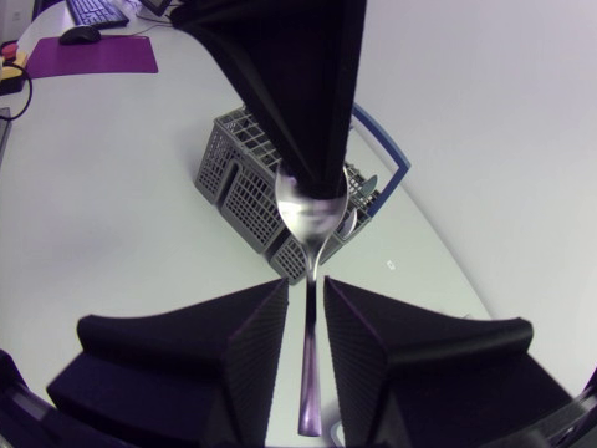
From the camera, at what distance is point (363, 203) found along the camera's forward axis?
1.162 ft

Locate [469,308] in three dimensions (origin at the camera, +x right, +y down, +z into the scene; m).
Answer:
(0.403, 0.206, 0.564)

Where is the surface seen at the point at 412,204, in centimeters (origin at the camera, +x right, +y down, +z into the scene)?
(30.4, -5.0, 71.4)

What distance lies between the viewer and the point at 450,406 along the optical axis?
31 millimetres

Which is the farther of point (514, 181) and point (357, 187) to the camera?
point (514, 181)

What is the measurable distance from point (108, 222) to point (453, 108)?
75.7 centimetres

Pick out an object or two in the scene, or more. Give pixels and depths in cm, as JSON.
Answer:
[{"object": "black wedge", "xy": [310, 125], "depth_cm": 9.8}, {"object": "basket", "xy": [245, 187], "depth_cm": 34.4}, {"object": "silver spoon", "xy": [311, 218], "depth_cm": 11.4}]

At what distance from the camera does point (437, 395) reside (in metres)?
0.034

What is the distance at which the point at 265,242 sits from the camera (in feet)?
1.209

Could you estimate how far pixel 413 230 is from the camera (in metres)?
0.632

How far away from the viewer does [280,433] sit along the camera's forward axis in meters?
0.249

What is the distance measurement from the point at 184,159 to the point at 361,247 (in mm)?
339

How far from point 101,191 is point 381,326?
388 mm

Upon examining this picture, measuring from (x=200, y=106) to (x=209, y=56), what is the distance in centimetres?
29.5

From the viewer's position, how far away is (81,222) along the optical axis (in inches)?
10.80

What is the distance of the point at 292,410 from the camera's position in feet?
0.897

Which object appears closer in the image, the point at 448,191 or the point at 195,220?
the point at 195,220

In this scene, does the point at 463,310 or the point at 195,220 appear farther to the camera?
the point at 463,310
